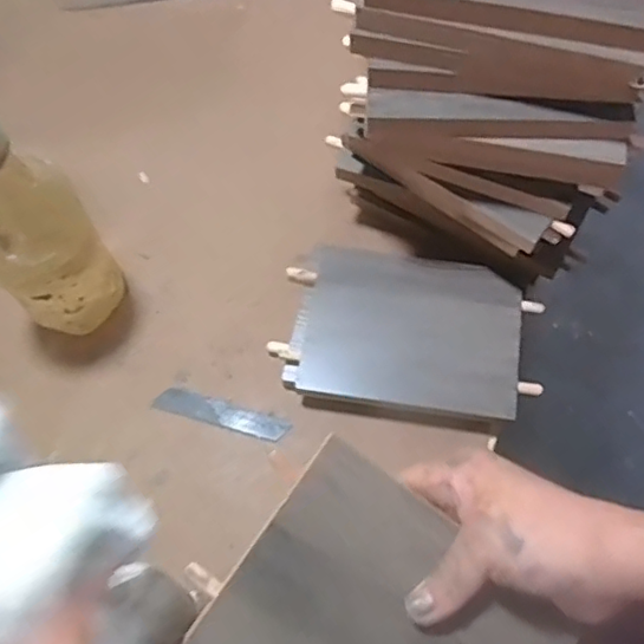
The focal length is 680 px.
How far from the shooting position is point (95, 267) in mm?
488

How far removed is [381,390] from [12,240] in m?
0.25

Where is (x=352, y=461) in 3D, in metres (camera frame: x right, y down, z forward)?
(0.015, 0.066, 0.328)

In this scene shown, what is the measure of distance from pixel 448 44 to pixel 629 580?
0.28m

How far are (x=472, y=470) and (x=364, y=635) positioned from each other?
3.56 inches

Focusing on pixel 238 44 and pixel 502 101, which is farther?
pixel 238 44

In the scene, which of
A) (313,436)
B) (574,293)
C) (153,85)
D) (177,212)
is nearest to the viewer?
(313,436)

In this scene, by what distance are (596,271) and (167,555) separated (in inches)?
47.93

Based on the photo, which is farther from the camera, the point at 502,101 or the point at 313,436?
the point at 313,436

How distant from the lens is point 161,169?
0.59 metres

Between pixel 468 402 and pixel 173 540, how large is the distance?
0.724 ft

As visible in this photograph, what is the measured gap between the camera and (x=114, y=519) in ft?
1.10

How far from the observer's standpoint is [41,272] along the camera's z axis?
435 millimetres

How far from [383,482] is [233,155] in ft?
1.19

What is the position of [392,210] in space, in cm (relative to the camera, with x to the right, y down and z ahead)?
(5.7, -8.9, 53.9)

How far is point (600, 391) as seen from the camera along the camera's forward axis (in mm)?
1352

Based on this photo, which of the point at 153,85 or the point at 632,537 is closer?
the point at 632,537

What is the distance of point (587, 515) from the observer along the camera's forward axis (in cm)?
29.2

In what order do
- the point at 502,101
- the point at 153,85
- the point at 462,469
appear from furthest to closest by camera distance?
the point at 153,85 > the point at 502,101 > the point at 462,469

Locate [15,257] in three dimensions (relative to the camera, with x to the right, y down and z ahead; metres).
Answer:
(-0.177, -0.038, 0.408)

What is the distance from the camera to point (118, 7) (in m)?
0.68

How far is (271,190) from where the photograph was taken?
0.57 metres

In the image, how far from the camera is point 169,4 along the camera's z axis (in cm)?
67.6
